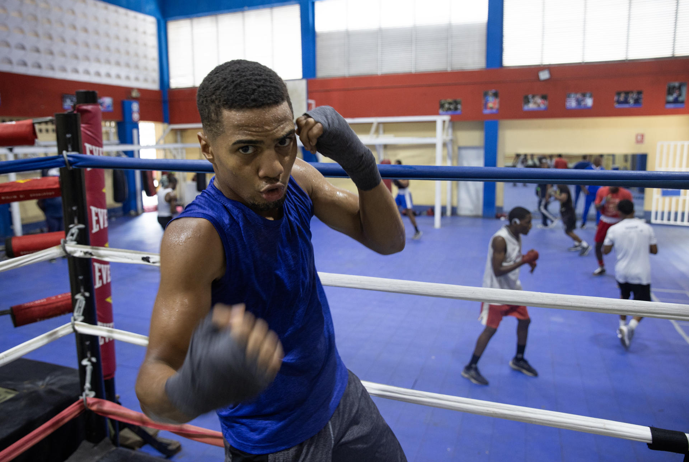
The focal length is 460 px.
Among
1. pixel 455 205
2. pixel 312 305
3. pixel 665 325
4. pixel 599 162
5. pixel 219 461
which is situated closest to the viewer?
pixel 312 305

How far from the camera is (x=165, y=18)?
499 inches

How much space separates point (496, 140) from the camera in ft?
34.6

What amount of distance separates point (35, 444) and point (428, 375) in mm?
2446

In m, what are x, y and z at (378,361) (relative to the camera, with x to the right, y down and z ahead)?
(0.27, 1.02, 3.59)

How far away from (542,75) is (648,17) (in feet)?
7.21

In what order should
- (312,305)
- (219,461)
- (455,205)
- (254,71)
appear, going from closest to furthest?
1. (254,71)
2. (312,305)
3. (219,461)
4. (455,205)

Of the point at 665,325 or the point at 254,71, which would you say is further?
the point at 665,325

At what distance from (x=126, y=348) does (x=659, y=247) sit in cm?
785

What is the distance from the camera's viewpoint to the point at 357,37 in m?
11.2

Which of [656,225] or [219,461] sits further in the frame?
[656,225]

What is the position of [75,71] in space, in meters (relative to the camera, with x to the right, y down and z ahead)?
(-6.06, -3.60, 10.41)

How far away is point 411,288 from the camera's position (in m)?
1.33

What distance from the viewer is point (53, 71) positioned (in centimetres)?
994

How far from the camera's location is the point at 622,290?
13.1 feet

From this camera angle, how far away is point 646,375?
338 centimetres

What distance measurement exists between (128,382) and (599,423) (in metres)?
3.09

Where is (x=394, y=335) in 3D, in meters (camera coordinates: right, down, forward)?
(0.44, 0.93, 4.08)

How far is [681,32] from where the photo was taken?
9.18m

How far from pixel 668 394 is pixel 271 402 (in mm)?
3250

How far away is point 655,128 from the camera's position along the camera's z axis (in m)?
9.59

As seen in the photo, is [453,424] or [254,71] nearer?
[254,71]

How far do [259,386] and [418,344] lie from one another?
337cm
